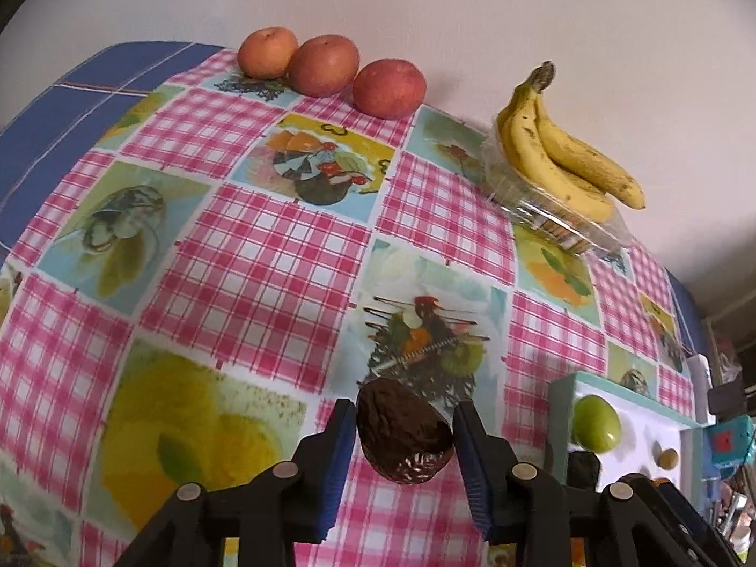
Q1. Measured from the camera, is the small brown avocado farther or closer than the green fruit near (596, 422)?
A1. closer

Q2. Could you check if the bananas is to the left or right of the small brown avocado in this image?
A2. right

Q3. Thinking about the small brown avocado, would the bananas need to go farther away from the camera or closer to the camera to end up in the same spot?
A3. closer

